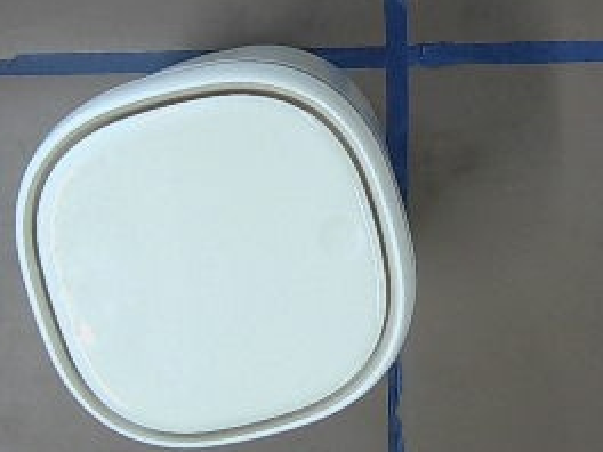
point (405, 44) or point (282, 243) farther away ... point (405, 44)
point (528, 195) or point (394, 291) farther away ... point (528, 195)
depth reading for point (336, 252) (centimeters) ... 35.9
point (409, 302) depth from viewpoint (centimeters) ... 36.6
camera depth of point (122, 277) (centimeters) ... 36.7
